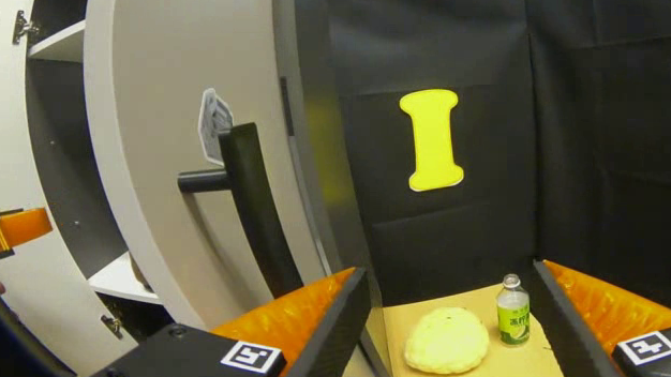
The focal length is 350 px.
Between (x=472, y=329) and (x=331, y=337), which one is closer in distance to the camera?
(x=331, y=337)

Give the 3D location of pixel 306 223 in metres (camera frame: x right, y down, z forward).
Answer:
(-0.033, 0.043, 0.372)

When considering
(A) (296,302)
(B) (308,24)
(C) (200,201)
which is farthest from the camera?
(B) (308,24)

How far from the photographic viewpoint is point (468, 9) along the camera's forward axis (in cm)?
90.7

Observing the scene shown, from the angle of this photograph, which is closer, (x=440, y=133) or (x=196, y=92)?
(x=196, y=92)

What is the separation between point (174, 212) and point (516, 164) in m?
1.181

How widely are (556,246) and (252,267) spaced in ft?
4.001

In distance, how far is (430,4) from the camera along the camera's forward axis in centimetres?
89.3

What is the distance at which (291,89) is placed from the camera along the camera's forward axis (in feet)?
1.111

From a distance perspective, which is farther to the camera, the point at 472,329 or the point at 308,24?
the point at 472,329

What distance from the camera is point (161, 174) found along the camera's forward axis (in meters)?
0.133

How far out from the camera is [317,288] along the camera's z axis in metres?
0.142

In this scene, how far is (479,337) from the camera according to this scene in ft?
2.071

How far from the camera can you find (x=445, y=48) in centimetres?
94.0

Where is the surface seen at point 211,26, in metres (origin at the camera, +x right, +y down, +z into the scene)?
(-0.083, -0.103, 0.181)

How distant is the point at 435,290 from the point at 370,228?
0.384 metres

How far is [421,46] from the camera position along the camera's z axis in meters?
0.931

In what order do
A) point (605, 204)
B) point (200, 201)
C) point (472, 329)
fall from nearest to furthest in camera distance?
point (200, 201), point (472, 329), point (605, 204)

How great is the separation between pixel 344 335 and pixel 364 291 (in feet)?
0.122

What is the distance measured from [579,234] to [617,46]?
70.3 centimetres

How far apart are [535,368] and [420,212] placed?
25.67 inches

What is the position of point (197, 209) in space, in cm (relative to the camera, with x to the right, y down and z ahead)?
(-6.8, 1.4, 16.0)

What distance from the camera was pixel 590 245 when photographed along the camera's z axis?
0.881m
